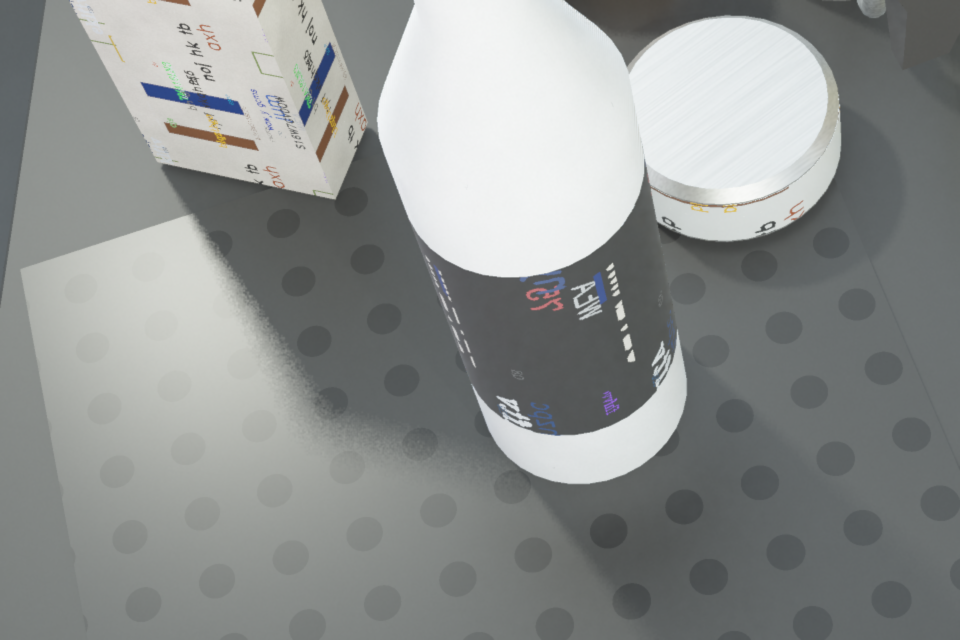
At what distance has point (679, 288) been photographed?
0.814m

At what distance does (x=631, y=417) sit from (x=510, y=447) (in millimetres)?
52

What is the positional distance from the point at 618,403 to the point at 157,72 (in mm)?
222

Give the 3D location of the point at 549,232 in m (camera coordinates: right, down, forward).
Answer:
(0.020, -0.026, 0.633)

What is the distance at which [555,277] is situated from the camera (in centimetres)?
65.5

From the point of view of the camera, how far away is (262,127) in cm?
82.6

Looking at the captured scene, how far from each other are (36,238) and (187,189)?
64 millimetres

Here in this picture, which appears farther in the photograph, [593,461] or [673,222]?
[673,222]

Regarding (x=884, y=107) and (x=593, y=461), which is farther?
(x=884, y=107)

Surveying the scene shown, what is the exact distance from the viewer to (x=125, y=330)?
33.33 inches

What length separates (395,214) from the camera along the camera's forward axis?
33.52 inches

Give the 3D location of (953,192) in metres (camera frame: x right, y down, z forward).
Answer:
(0.178, -0.048, 0.816)

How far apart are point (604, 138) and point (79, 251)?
0.317m

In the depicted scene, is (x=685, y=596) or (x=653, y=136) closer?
(x=685, y=596)

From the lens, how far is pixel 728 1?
0.876 m

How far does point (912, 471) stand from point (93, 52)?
0.390m

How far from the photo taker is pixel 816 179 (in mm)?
804

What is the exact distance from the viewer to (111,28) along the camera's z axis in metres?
0.797

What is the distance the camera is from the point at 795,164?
0.791m

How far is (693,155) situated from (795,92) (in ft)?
0.150

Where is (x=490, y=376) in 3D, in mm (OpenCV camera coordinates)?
(4, 19, 725)
